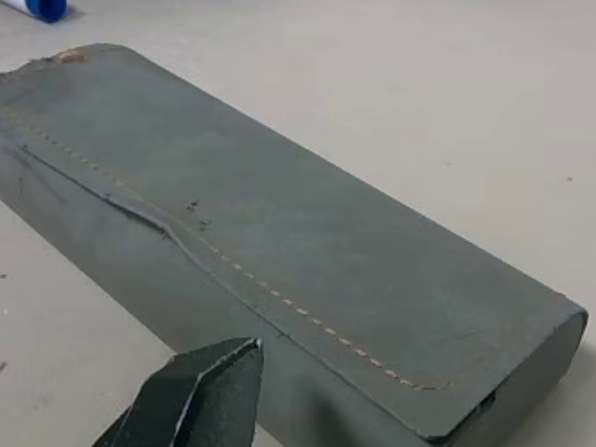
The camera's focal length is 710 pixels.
Input: Depth to the spot at (203, 246), please.
[1] 251mm
[2] 139mm
Output: [2] 139mm
Input: Using depth, how far is the spot at (379, 248) from the spot at (101, 363)?
[1] 33mm
[2] 107mm
[3] 60mm
[4] 19mm
Output: [3] 60mm
Input: What's the camera's distance to the spot at (49, 241)?
[1] 171mm
[2] 341mm
Output: [1] 171mm
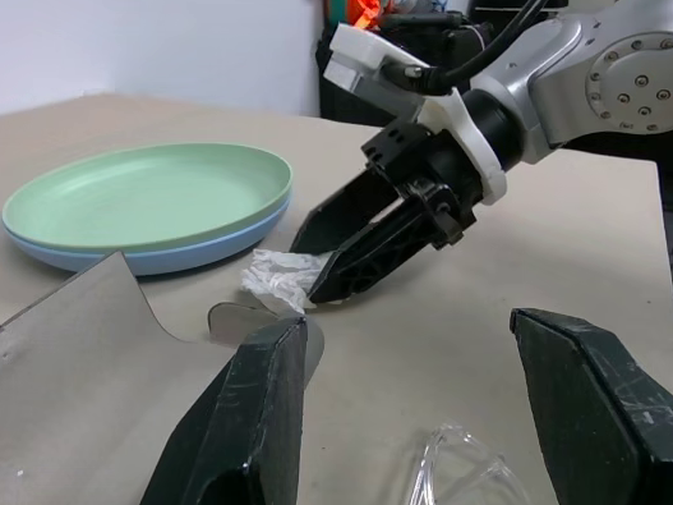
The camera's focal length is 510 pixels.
Input: Depth to the spot at (672, 307), please.
[1] 145mm
[2] 277mm
Output: [2] 277mm
Input: Using depth, how far is the spot at (438, 171) from the spot at (672, 307)?
[1] 112mm
[2] 77mm
[3] 163mm
Output: [3] 163mm
Input: What's the camera's distance to the spot at (438, 171)?
[1] 246mm
[2] 397mm
Output: [1] 246mm
